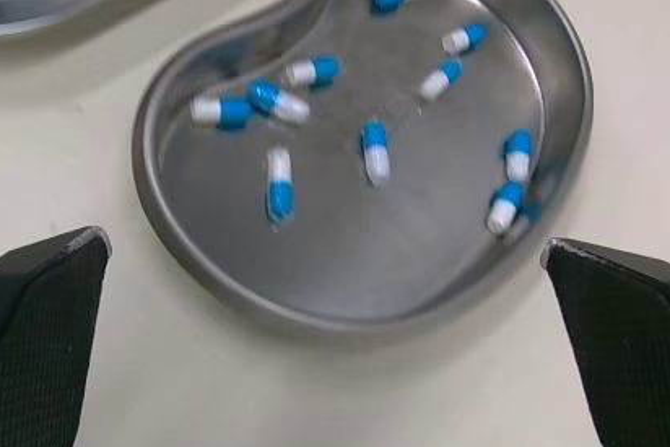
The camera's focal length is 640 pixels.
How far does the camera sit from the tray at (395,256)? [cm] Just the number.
20.7
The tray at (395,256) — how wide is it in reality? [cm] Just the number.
11.3
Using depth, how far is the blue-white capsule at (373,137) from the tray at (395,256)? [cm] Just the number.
4.3
